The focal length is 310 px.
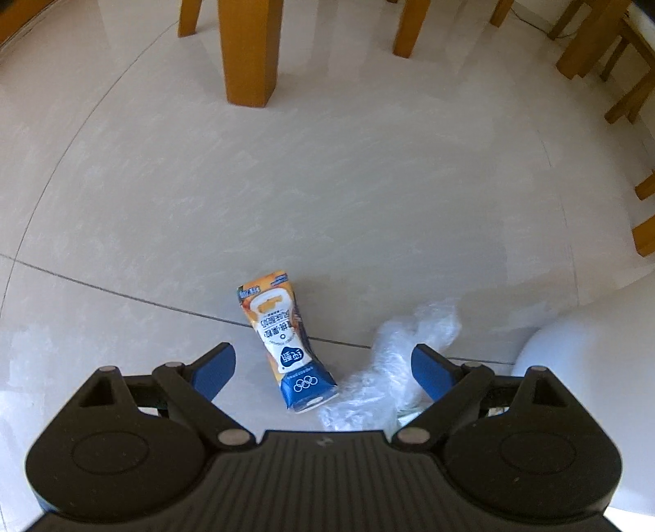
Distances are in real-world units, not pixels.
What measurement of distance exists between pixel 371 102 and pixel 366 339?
0.367 m

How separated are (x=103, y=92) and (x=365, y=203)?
532mm

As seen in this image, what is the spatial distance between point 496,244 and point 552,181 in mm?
259

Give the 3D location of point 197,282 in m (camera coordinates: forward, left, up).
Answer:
(0.309, 0.136, -0.015)

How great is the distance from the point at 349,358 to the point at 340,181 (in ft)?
0.706

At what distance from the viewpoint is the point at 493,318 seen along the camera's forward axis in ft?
1.127

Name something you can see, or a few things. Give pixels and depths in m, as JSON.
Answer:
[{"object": "crushed drink carton", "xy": [284, 341], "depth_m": 0.223}, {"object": "wooden legs", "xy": [250, 49], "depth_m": 0.268}, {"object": "floor tiles", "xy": [327, 197], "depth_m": 0.365}]

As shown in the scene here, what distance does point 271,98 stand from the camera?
0.413 meters

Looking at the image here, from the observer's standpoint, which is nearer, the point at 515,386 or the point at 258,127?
the point at 515,386

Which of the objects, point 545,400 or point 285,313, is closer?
point 545,400

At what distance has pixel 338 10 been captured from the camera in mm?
565

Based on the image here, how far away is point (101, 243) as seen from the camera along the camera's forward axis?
305 mm

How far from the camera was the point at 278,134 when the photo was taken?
0.389m

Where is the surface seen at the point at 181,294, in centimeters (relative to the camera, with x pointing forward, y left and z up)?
(30.2, 15.3, -2.7)

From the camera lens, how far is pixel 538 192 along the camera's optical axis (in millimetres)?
438

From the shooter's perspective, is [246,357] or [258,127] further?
[258,127]

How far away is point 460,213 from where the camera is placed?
38.9cm

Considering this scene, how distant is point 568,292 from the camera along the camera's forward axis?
37.7cm
